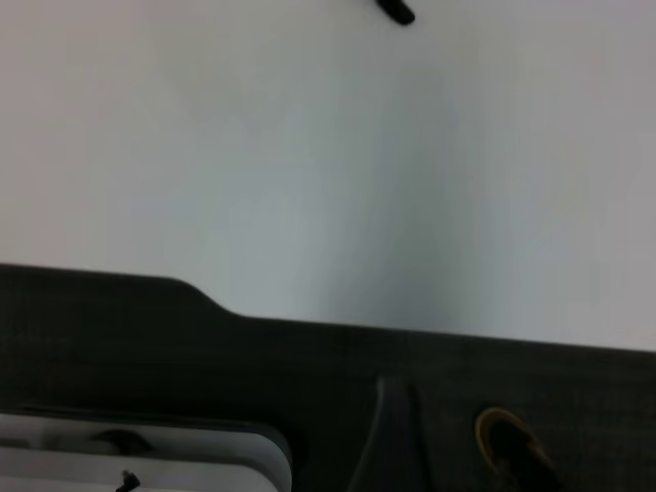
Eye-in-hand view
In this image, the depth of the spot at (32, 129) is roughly 48 cm.
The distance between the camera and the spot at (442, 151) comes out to 49 cm.
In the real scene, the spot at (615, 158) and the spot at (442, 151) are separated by 14 cm, point to point.
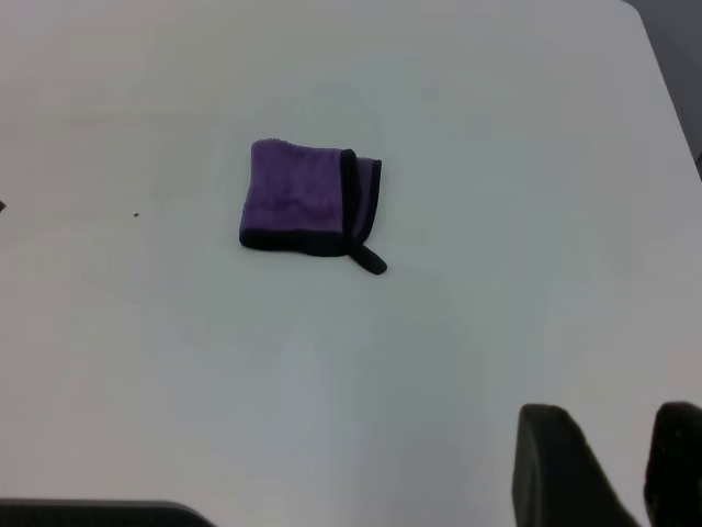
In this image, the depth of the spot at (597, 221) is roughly 59 cm.
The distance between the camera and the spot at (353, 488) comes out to 46 cm.
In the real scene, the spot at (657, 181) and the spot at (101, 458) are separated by 53 cm, point to point.
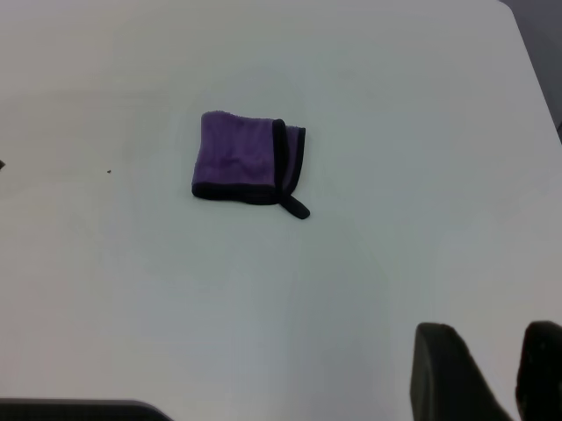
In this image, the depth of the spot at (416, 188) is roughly 58 cm.
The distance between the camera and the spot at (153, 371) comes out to 47 cm.
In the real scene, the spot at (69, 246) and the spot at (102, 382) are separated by 14 cm, point to point.
